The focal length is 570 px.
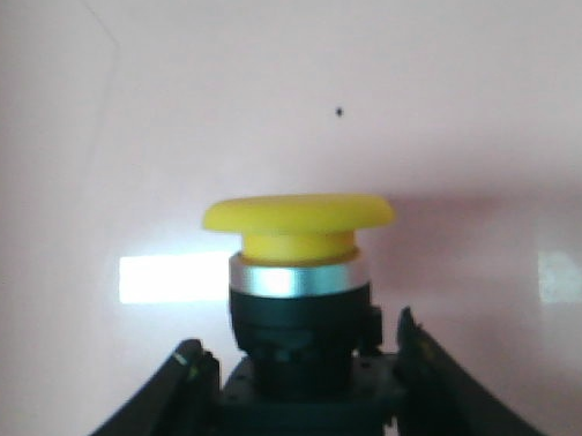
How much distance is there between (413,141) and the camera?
0.625ft

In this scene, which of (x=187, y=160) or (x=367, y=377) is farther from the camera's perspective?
(x=187, y=160)

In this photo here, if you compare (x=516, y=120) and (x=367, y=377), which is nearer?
(x=367, y=377)

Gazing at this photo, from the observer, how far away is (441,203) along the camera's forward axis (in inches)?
7.45

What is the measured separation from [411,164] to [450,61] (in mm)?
36

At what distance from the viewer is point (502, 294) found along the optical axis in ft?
0.61

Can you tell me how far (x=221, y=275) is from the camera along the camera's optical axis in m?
0.20

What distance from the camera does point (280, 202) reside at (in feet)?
0.35

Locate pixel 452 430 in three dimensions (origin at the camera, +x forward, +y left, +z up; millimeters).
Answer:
(83, -23, -31)

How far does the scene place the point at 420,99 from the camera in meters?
0.19

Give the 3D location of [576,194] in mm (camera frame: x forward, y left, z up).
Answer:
(185, -92, 8)

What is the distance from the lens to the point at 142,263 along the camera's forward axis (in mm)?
199

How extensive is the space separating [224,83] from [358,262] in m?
0.11

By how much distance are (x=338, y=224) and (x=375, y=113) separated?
100 millimetres

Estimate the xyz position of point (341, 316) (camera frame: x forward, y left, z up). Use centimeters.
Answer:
(9.9, -0.9, -1.7)

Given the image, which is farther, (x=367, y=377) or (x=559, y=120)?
(x=559, y=120)

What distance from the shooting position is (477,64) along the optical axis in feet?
0.62

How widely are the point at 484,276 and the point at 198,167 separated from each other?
10.3cm

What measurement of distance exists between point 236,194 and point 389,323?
6.8 cm

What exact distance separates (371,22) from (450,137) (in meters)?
0.05

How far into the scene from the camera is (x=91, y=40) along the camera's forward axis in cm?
20.1
